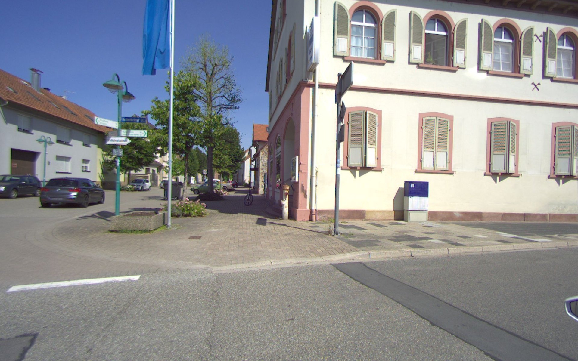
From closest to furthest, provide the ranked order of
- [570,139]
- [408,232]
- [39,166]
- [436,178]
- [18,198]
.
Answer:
1. [408,232]
2. [436,178]
3. [570,139]
4. [18,198]
5. [39,166]

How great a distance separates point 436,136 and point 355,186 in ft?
11.8

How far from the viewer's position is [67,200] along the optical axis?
13561 mm

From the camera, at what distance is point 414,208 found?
34.0 ft

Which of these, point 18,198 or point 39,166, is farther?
point 39,166

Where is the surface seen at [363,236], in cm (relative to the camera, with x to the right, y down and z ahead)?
(176, 124, 721)

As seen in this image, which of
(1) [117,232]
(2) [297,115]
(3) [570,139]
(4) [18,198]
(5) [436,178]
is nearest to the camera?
(1) [117,232]

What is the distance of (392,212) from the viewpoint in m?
10.7

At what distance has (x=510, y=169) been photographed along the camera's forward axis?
1145 cm

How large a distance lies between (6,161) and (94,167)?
13.6 metres

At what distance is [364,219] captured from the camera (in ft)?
33.0

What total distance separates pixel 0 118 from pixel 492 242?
99.5ft

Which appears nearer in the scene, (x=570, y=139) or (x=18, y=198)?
(x=570, y=139)

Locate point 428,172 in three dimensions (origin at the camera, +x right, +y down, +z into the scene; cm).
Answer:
(506, -35, 1095)

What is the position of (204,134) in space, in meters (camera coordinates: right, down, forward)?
(-3.50, -1.86, 11.95)

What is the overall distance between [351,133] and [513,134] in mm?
6713

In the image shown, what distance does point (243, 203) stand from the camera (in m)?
16.2

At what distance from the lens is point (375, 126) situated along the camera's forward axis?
416 inches

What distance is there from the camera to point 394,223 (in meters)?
9.36

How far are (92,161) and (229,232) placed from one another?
35160 mm

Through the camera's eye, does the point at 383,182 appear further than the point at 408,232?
Yes

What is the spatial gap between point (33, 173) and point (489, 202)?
33104mm

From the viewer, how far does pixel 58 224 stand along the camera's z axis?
819 cm
